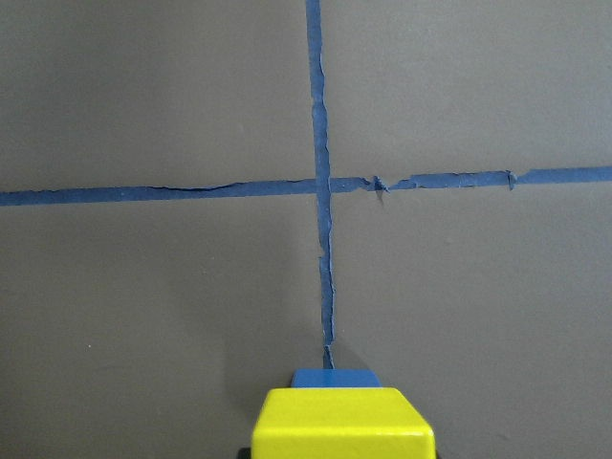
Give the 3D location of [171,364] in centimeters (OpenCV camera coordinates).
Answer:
(-8.7, 8.6, 28.7)

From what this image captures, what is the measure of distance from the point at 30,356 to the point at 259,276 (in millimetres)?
158

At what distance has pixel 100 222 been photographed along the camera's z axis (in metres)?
0.297

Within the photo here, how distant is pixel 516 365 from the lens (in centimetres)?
28.4

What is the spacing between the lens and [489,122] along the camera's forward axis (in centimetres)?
30.1

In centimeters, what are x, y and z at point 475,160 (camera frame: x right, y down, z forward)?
(11.4, -4.8, 29.9)

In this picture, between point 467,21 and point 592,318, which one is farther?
point 467,21

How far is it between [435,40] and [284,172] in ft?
0.459

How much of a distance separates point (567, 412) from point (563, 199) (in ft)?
0.450

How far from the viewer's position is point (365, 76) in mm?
306

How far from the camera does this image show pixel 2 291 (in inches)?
11.52

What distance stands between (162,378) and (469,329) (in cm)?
20.0

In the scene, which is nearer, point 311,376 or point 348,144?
point 311,376

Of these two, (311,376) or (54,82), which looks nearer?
(311,376)

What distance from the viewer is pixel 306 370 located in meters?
0.281

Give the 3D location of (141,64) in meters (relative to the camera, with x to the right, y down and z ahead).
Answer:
(-0.115, -0.116, 0.309)

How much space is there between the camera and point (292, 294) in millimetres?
291

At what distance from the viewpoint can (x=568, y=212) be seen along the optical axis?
29.5cm

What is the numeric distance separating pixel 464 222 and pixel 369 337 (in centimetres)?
9.8

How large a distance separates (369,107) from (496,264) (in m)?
0.134

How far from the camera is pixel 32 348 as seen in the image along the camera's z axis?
11.36 inches
